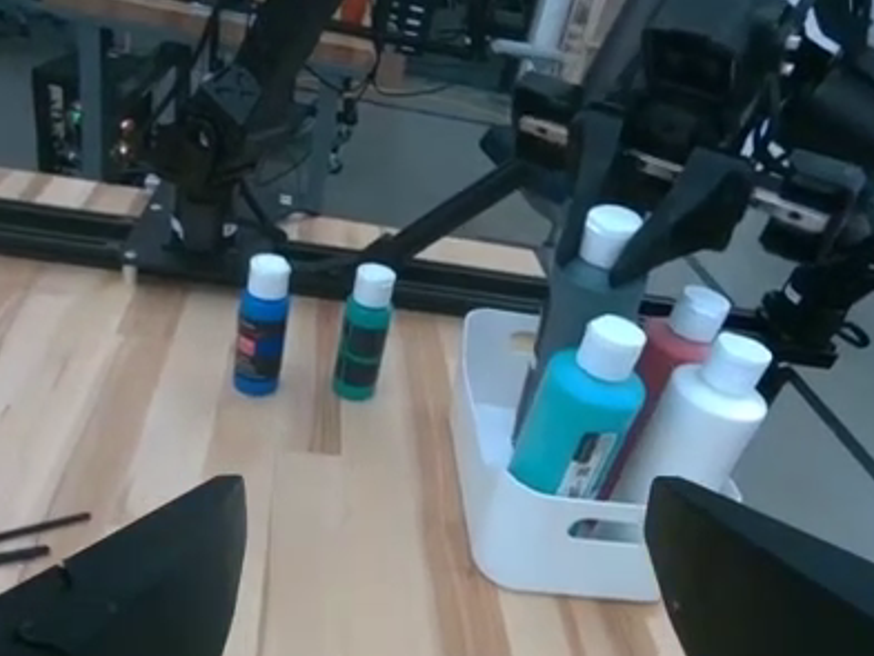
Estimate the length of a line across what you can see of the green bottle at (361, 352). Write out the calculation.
Actual size ≈ 10.5 cm
Endpoints: (354, 401), (374, 263)
Size in pixels = √((374 − 354)² + (401 − 263)²) = 139 px
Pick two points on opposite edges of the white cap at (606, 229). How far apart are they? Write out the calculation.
Actual size ≈ 3.3 cm
Endpoints: (584, 261), (623, 207)
Size in pixels = √((623 − 584)² + (261 − 207)²) = 67 px
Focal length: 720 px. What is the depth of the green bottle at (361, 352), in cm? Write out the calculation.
Depth = focal length × actual size / size in pixels = 720 × 10.5 / 139 = 54.4 cm
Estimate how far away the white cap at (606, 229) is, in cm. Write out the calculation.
Depth = focal length × actual size / size in pixels = 720 × 3.3 / 67 = 35.5 cm
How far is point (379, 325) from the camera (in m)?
0.509
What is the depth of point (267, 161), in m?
0.615
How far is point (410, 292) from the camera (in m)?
0.665
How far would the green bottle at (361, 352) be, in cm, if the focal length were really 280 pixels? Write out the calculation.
Depth = focal length × actual size / size in pixels = 280 × 10.5 / 139 = 21.2 cm
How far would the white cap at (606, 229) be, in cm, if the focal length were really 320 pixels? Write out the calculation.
Depth = focal length × actual size / size in pixels = 320 × 3.3 / 67 = 15.8 cm
